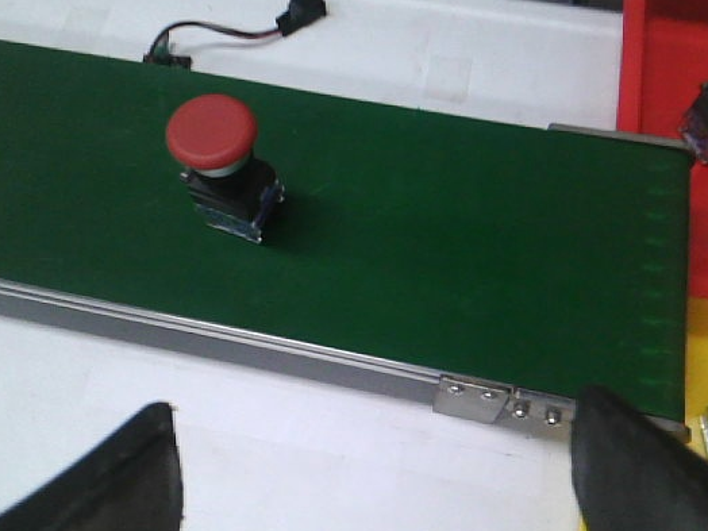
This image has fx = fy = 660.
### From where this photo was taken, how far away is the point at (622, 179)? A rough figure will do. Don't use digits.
thirty-five centimetres

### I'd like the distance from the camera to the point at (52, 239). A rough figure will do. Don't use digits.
thirty-five centimetres

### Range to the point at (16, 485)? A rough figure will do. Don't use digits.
thirty-seven centimetres

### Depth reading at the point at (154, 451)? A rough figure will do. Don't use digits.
ten centimetres

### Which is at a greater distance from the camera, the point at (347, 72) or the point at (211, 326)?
the point at (347, 72)

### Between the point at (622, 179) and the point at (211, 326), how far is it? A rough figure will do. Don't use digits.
twenty-two centimetres

